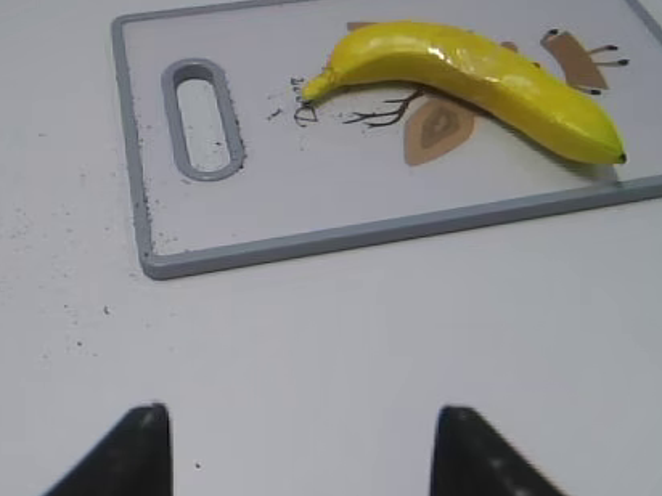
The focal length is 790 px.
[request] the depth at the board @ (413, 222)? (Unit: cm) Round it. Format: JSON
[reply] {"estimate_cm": 43}
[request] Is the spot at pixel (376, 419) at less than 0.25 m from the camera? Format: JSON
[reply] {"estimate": false}
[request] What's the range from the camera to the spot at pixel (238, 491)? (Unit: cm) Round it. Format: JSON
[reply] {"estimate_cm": 34}
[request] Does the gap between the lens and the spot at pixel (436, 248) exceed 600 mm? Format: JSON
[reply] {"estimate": false}
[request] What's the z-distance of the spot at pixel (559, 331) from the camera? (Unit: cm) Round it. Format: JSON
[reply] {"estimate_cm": 40}
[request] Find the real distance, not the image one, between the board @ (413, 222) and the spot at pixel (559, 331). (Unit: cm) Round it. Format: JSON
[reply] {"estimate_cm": 9}
